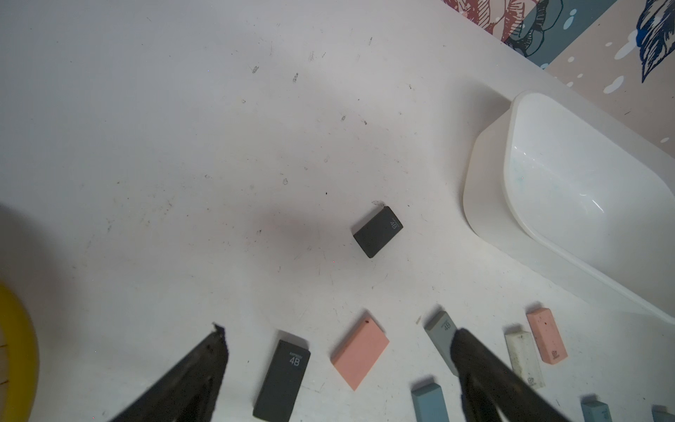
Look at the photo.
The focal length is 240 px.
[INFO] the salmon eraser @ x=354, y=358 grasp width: 0.028 meters
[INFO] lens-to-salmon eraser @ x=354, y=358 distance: 0.185 meters
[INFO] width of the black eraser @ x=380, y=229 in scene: 0.025 meters
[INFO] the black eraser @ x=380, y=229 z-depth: 0.220 meters
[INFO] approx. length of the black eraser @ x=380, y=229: 0.045 meters
